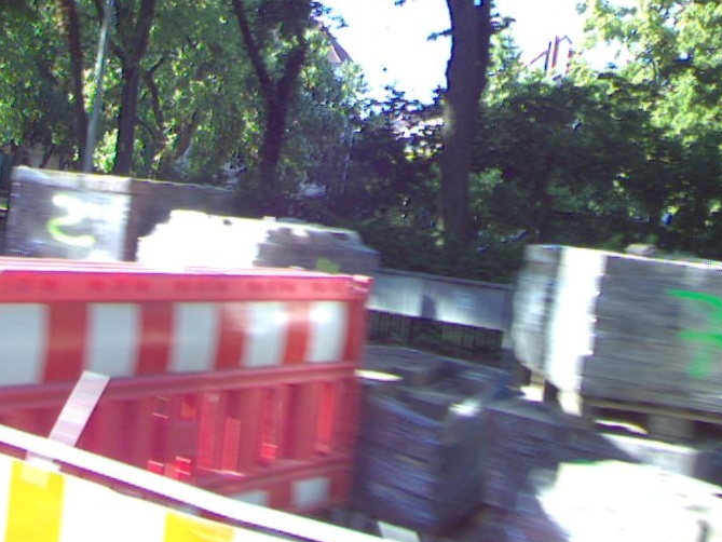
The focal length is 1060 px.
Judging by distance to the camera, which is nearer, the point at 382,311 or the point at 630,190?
the point at 382,311

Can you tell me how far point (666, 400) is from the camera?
14.4ft

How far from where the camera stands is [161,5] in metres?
31.7

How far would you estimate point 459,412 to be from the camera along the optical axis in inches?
202

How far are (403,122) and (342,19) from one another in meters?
1.88

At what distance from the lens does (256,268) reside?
5274mm

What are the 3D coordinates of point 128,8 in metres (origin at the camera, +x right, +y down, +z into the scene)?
(-7.29, -7.94, 32.60)

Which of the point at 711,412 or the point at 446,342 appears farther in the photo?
the point at 446,342

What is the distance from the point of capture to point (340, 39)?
16620mm

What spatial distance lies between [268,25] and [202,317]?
12037 millimetres

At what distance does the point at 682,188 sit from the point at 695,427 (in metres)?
9.76

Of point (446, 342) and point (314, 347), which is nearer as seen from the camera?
point (314, 347)

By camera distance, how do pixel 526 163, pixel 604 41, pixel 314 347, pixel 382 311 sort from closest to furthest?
pixel 314 347 < pixel 382 311 < pixel 526 163 < pixel 604 41

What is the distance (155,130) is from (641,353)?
190 ft

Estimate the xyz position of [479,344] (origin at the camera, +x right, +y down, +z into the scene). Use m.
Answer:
(1.14, 0.68, 10.62)

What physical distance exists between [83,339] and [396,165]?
1240cm

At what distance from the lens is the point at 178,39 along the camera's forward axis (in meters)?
32.1

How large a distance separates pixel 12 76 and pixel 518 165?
147 feet

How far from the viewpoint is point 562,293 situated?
4.76 m

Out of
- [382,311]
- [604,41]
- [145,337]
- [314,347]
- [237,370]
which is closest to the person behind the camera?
[145,337]

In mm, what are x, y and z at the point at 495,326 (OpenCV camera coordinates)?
(854, 339, 6975)

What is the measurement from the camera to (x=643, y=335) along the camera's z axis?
171 inches

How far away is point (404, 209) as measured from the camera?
548 inches
